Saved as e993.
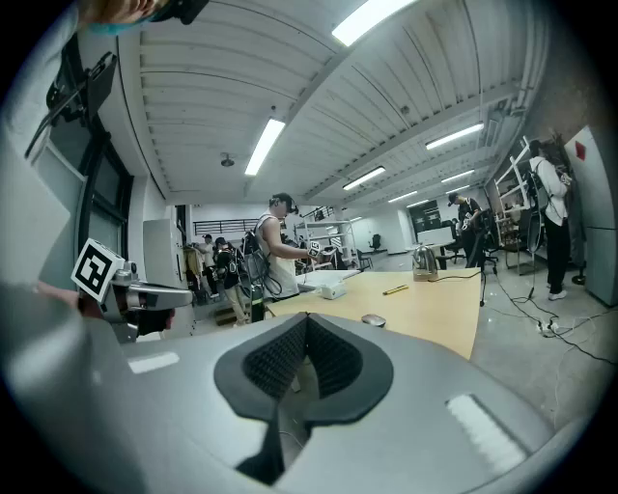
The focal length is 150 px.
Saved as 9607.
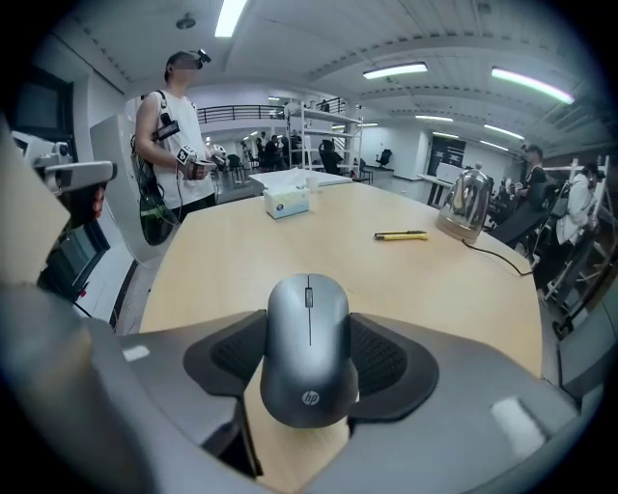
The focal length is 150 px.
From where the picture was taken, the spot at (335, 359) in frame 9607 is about 8 centimetres away.
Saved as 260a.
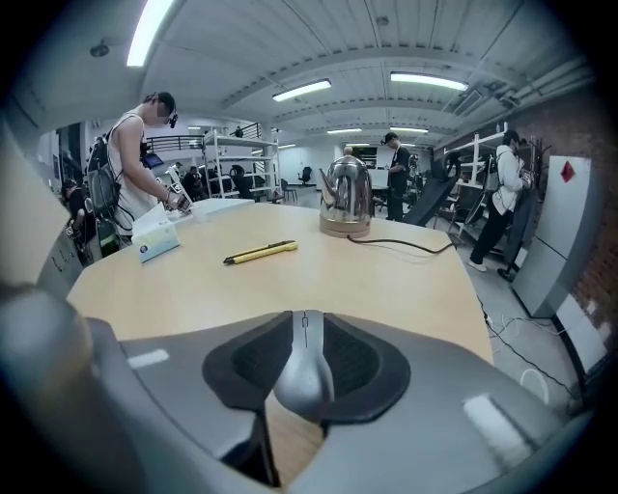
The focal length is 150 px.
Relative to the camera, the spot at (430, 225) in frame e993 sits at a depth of 416 centimetres.
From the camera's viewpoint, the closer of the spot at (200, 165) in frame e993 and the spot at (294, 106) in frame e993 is the spot at (294, 106) in frame e993.
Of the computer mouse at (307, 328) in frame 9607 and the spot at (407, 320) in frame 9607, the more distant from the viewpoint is the spot at (407, 320) in frame 9607.
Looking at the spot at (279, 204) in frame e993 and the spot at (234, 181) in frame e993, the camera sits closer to the spot at (279, 204) in frame e993.
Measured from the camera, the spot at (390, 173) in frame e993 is 363 centimetres away.
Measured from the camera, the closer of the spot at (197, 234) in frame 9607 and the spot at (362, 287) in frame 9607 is the spot at (362, 287) in frame 9607.
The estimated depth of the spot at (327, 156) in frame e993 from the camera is 271 centimetres.
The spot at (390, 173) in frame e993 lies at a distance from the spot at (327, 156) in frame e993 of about 218 centimetres.
